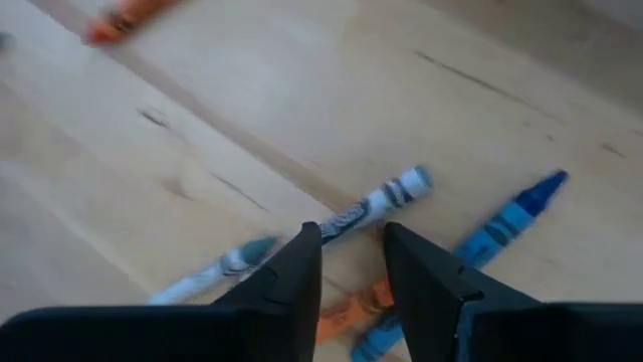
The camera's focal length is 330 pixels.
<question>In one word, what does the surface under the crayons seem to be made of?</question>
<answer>Wood</answer>
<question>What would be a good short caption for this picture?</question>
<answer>Gripper reaching for scattered crayons</answer>
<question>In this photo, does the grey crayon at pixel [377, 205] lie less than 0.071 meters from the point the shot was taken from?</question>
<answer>No</answer>
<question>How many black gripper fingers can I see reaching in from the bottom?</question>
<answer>There are two black gripper fingers.</answer>
